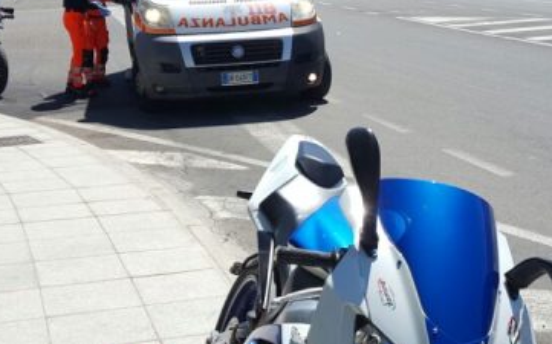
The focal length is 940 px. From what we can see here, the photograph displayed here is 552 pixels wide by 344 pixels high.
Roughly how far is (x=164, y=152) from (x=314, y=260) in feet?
22.8

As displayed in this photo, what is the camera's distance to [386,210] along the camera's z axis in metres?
2.07

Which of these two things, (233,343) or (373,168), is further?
(233,343)

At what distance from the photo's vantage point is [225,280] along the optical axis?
5027 millimetres

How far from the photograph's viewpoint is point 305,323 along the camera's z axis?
2145 mm

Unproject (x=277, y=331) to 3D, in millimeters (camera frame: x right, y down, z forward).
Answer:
(6, 370, 2248)

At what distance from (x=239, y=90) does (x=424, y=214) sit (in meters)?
8.47

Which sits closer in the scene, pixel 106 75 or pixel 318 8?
pixel 106 75

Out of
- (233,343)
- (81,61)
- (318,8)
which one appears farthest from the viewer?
(318,8)

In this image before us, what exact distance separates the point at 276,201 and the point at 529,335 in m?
0.78

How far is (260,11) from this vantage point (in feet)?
33.9

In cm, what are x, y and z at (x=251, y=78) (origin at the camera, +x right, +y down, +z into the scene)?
(-26, -102, 1029)

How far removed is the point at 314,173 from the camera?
89.2 inches

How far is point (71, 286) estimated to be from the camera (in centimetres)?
508

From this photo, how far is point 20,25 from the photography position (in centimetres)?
2434

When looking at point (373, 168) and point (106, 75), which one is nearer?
point (373, 168)

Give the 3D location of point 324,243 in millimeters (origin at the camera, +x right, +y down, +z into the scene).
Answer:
(120, 175, 2316)

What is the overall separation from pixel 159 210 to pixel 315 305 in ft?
14.2

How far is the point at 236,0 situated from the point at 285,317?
335 inches

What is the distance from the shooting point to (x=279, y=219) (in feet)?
8.18

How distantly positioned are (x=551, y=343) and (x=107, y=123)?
7.10m

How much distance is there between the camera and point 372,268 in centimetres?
189

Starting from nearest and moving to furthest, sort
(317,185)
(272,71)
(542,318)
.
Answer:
(317,185), (542,318), (272,71)
